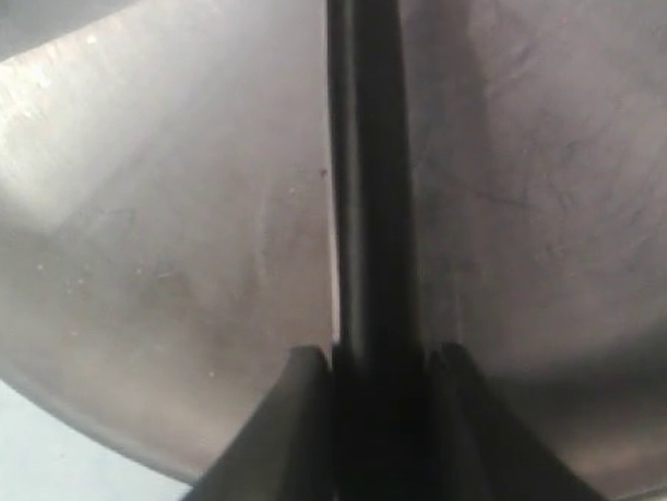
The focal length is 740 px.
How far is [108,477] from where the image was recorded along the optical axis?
189mm

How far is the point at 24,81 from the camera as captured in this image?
0.500 feet

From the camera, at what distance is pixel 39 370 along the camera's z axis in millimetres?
162

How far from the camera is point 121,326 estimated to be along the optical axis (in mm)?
157

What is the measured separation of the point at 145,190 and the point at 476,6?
0.242 feet

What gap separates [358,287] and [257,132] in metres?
0.044

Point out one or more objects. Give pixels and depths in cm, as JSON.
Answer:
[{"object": "knife", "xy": [368, 144], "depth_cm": 11.7}]

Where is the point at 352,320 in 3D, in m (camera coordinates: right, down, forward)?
(0.003, 0.011, 0.116)

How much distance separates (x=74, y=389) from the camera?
0.528 ft

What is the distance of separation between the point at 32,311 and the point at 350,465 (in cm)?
8.4

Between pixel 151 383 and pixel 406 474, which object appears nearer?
pixel 406 474

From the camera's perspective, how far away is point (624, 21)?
0.404 ft

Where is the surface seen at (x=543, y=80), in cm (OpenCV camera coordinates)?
(3.7, -3.0, 12.8)

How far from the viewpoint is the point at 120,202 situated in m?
0.153

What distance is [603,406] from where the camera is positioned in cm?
13.5
